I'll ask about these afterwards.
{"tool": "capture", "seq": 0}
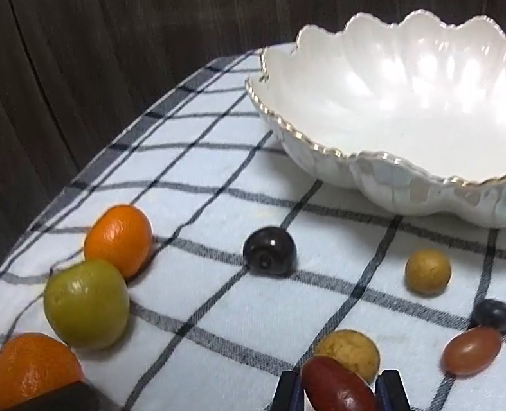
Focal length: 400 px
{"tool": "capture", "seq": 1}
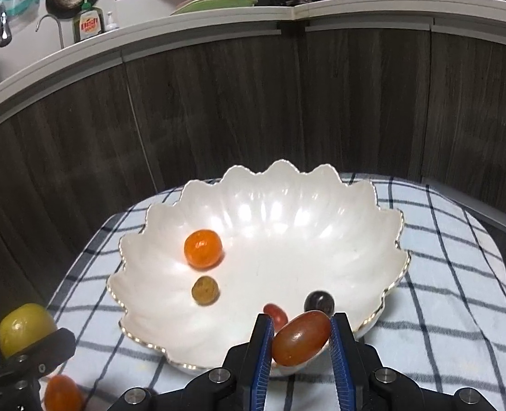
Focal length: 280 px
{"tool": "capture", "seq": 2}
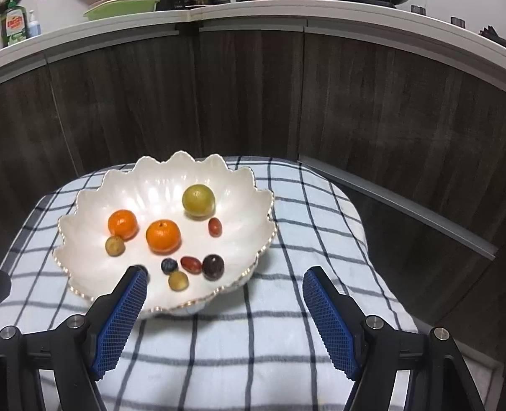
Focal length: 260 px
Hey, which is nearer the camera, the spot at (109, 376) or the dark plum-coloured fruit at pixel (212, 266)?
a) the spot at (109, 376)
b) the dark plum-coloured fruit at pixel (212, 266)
a
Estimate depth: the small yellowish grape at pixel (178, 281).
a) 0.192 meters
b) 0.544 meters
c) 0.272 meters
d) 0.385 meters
c
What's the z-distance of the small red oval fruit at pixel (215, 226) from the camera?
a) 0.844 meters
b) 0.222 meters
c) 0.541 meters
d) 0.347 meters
d
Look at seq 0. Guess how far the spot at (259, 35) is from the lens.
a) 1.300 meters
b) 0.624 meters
b
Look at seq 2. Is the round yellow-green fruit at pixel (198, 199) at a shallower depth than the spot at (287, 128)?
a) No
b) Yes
b
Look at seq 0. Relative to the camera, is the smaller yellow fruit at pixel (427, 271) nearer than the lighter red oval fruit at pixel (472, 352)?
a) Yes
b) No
b
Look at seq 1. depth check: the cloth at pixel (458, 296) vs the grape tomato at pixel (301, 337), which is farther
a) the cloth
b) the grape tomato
a
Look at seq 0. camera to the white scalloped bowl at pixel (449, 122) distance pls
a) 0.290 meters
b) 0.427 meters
a
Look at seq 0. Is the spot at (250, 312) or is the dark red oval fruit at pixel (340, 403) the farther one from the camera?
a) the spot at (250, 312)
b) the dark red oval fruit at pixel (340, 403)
a
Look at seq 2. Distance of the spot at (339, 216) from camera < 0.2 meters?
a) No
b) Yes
a
